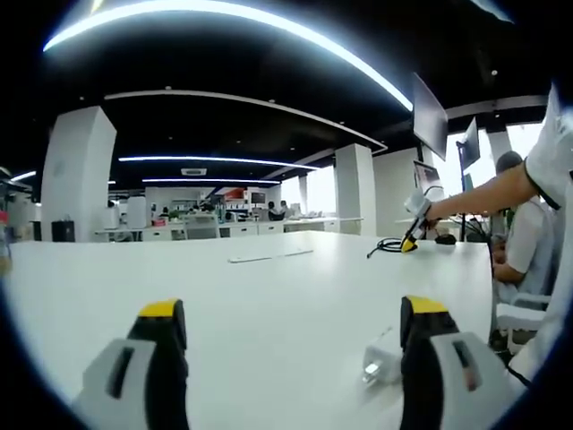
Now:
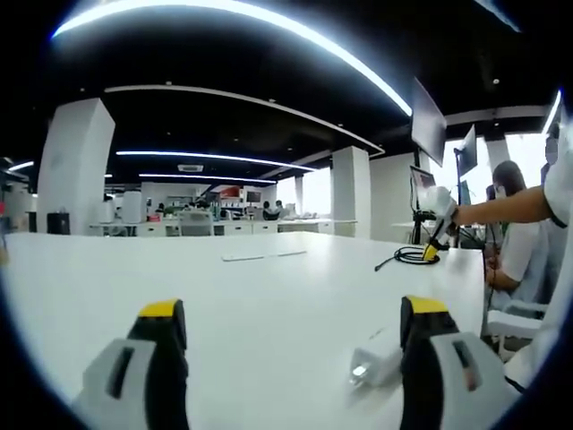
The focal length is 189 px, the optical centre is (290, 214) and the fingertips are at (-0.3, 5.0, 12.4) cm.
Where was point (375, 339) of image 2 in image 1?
[386, 336]
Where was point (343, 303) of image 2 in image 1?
[351, 301]
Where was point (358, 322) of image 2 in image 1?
[367, 321]
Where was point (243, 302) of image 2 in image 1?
[250, 303]
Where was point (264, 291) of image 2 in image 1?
[272, 291]
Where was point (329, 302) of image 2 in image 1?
[337, 301]
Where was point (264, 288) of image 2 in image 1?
[272, 288]
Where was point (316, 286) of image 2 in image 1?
[322, 286]
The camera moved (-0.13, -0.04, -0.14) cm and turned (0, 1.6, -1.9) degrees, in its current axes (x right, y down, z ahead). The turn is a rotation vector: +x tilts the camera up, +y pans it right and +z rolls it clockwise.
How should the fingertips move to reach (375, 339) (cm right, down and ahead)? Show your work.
In image 1: (386, 336)
Lens distortion: too large to triangulate
Depth by eye: about 12.3 cm
Right of the camera: about 7.3 cm
Down from the camera: about 10.6 cm
Offset = (right, down, depth) - fingertips = (7.3, 10.6, 12.3) - (-0.3, 5.0, 12.4) = (7.6, 5.6, -0.1) cm
Is that point where the fingertips would close? no
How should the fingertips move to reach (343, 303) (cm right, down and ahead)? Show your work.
In image 1: (351, 301)
Lens distortion: too large to triangulate
Depth by eye: about 26.6 cm
Right of the camera: about 8.3 cm
Down from the camera: about 13.9 cm
Offset = (right, down, depth) - fingertips = (8.3, 13.9, 26.6) - (-0.3, 5.0, 12.4) = (8.6, 8.9, 14.2) cm
Is that point where the fingertips would close? no
